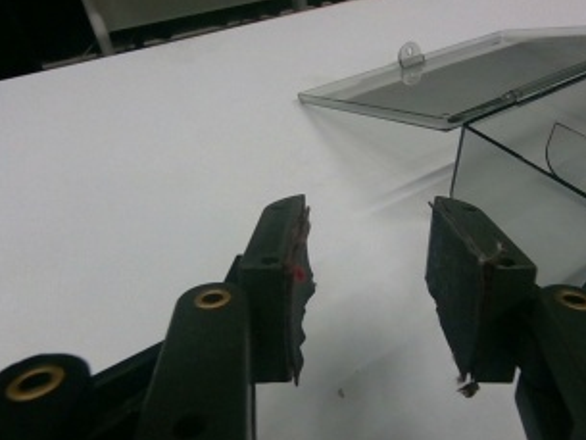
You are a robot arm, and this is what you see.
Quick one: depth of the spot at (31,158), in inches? About 9.1 inches
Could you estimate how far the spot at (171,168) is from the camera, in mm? About 215 millimetres
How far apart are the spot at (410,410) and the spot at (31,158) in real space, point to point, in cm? About 22.3 centimetres
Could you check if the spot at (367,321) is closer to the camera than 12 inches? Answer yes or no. Yes
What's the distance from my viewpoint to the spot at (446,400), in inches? About 4.7 inches
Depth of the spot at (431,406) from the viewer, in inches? About 4.7 inches
